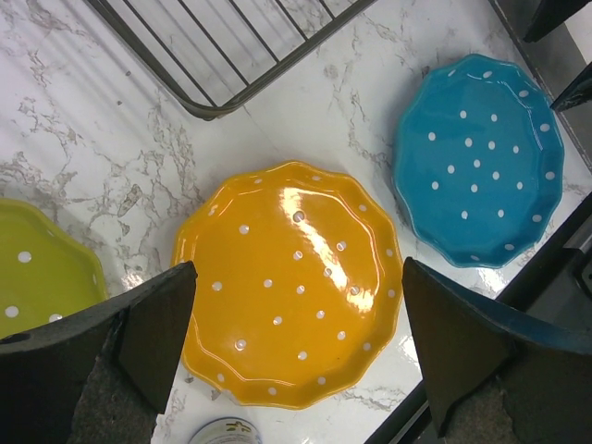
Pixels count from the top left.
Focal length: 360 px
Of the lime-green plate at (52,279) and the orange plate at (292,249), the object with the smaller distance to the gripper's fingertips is the orange plate.
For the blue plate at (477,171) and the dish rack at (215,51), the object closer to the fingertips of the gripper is the dish rack.
